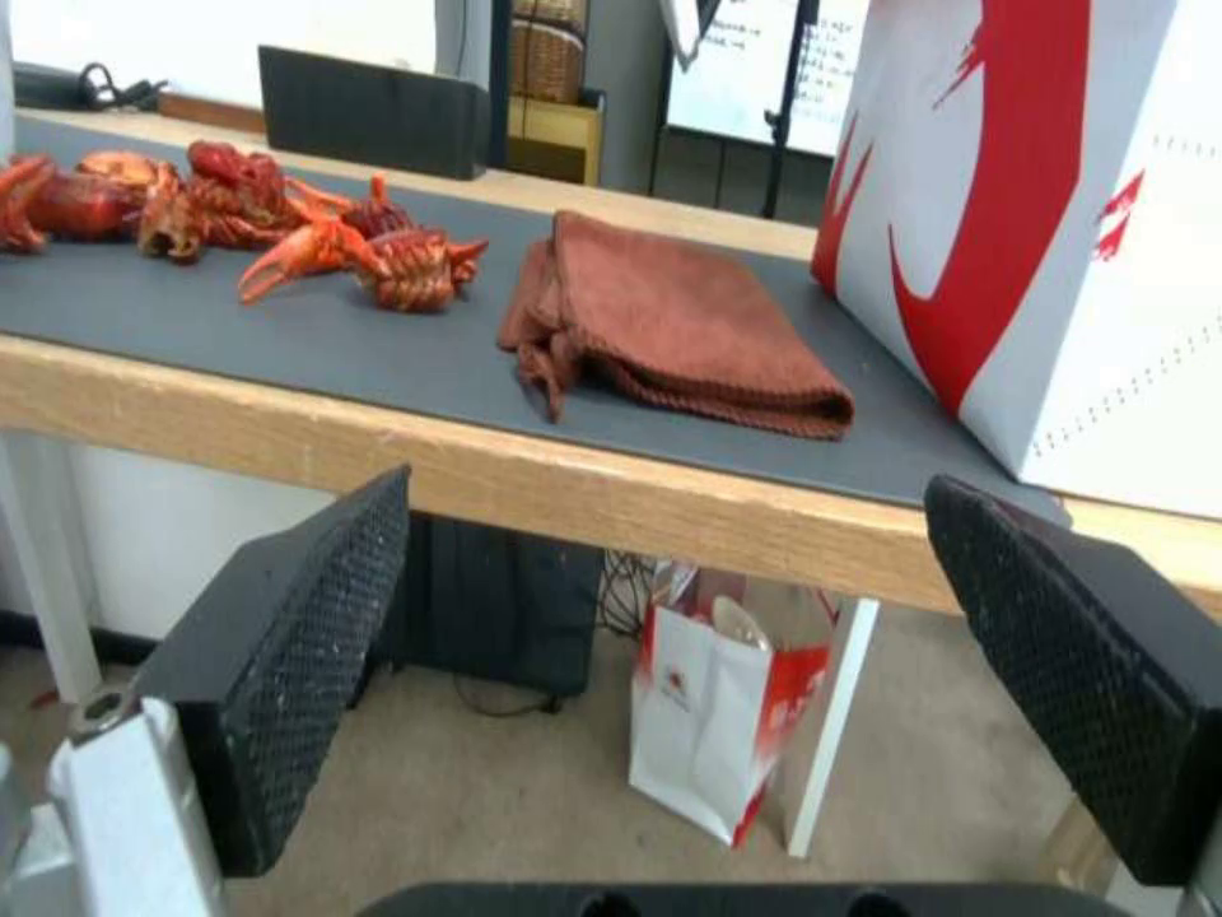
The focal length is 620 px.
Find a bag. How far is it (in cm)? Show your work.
Location: (719, 702)
Edge pixels: (632, 689), (796, 722)
Span in pixels = √((796 - 632)² + (722 - 689)²) = 167 px
True span ≈ 26.3 cm
Depth = focal length · true span / span in pixels = 620 · 26.3 / 167 = 97.6 cm
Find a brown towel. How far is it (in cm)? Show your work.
Location: (660, 313)
Edge pixels: (508, 312), (794, 331)
Span in pixels = √((794 - 508)² + (331 - 312)²) = 287 px
True span ≈ 13.9 cm
Depth = focal length · true span / span in pixels = 620 · 13.9 / 287 = 30.0 cm
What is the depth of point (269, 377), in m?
0.215
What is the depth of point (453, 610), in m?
1.215
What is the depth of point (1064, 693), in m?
0.087
